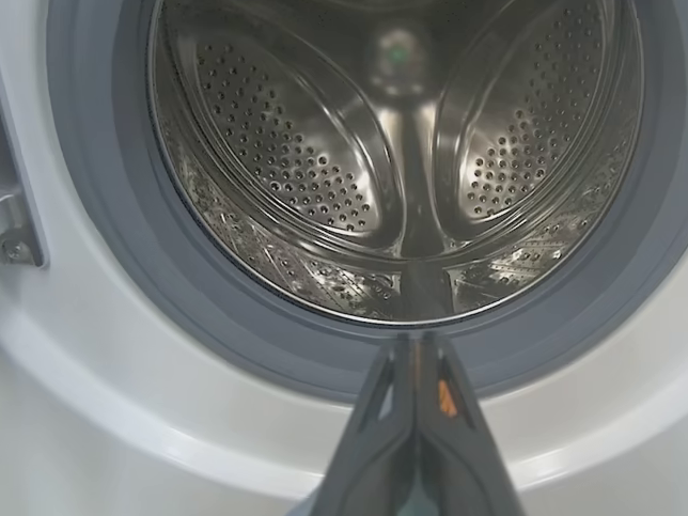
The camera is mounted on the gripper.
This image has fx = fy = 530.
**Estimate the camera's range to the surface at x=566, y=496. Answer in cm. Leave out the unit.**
35.3

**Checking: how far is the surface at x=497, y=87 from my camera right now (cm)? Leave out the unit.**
51.6

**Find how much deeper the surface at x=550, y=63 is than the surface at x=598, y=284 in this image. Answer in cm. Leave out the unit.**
20.5

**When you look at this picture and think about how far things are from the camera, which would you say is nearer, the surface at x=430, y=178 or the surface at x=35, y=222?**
surface at x=35, y=222

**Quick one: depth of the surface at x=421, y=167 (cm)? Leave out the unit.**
57.9

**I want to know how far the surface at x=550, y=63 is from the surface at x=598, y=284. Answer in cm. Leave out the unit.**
29.8

